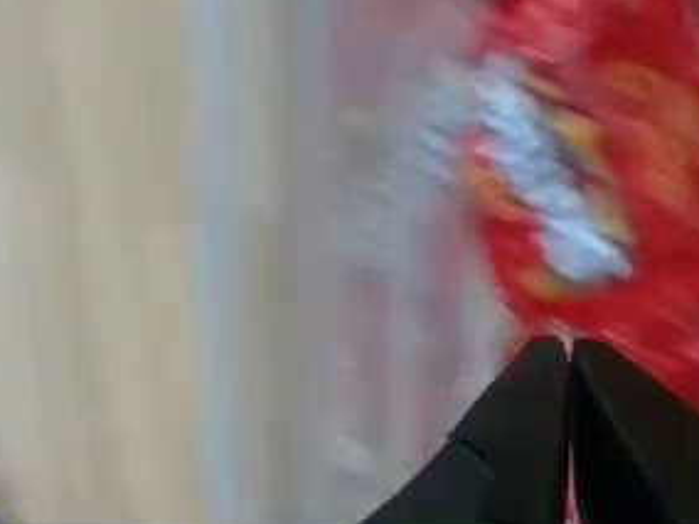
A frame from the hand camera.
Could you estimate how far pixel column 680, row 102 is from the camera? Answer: 17.6 centimeters.
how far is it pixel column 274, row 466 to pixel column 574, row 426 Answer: 19.4 centimeters.
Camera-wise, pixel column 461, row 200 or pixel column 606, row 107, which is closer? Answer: Pixel column 606, row 107.
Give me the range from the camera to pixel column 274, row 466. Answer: 26.8 centimeters.
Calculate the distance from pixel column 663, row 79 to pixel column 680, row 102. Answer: 0.7 centimeters.
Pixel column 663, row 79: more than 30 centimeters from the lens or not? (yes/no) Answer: No.
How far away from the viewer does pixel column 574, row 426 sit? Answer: 8.6 centimeters.
